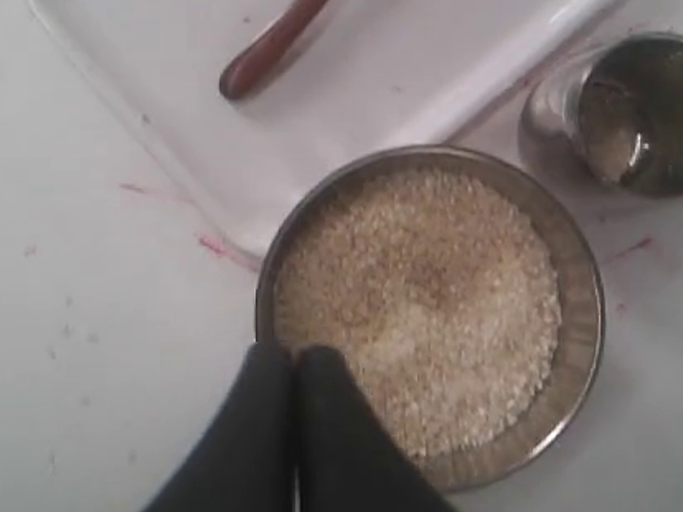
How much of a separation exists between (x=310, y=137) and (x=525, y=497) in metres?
0.199

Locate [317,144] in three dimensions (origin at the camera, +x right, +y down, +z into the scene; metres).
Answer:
(-0.012, -0.054, 0.392)

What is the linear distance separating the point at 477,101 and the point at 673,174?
0.097 meters

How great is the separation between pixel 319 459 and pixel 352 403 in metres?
0.014

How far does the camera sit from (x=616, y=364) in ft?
1.346

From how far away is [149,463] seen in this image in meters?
0.378

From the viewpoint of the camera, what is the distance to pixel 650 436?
0.410m

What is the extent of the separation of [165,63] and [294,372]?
31.1 centimetres

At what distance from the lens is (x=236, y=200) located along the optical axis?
387 millimetres

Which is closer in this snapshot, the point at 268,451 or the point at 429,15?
the point at 268,451

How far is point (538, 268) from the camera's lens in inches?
13.58

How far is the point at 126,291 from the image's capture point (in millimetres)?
382

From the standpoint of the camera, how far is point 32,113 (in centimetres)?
38.3

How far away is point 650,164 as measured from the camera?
363 mm

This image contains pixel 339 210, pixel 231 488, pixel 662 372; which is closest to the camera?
pixel 231 488

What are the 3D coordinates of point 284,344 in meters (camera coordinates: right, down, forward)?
(-0.024, 0.037, 0.346)

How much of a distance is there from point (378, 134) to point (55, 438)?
0.209 m

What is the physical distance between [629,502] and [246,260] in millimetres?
216

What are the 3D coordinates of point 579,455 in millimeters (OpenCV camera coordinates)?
(114, 95, 405)

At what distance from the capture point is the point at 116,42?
38.7 cm

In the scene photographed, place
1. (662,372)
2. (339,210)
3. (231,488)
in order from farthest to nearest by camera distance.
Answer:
(662,372) → (339,210) → (231,488)

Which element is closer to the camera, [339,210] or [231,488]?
[231,488]

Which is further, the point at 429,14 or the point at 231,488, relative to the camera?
the point at 429,14
